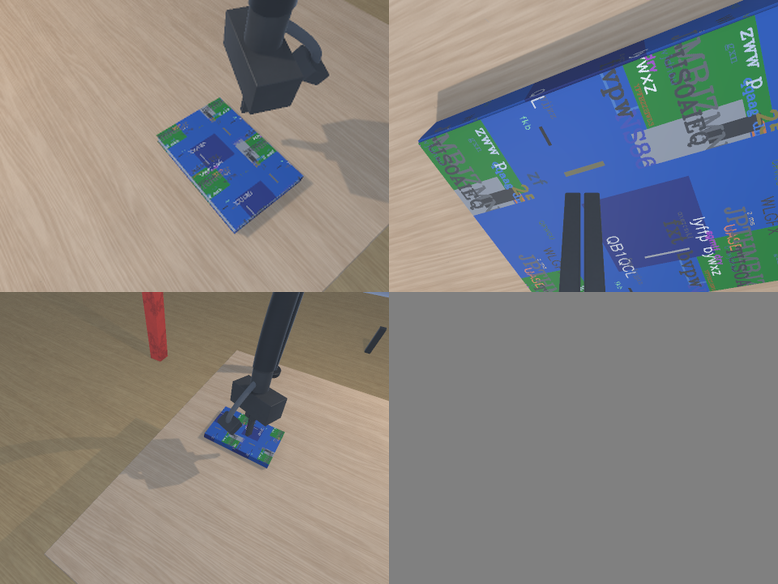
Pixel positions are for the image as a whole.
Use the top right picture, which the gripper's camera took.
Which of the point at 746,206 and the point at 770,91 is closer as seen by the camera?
the point at 770,91

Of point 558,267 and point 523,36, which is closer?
point 523,36

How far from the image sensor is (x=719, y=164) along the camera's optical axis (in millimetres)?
162

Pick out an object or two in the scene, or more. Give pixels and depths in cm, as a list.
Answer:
- book (669,154): 16.2 cm

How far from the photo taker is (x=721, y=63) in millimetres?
137

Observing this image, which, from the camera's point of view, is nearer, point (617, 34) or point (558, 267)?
point (617, 34)

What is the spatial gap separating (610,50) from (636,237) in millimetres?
102

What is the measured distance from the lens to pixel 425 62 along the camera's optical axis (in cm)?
17.3

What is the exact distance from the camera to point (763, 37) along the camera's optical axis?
13.1 centimetres

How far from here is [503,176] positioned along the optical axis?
0.589ft

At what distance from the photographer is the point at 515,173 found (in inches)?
7.00

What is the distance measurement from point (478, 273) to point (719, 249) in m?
0.172

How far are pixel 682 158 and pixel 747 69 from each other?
0.047 metres

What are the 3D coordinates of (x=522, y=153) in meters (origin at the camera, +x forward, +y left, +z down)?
(0.170, 0.030, 0.003)

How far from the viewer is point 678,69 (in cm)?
14.0

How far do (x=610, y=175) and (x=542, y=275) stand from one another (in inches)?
3.57

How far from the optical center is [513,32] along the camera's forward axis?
0.160 metres

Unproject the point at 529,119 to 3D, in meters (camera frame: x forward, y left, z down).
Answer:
(0.160, 0.025, -0.012)
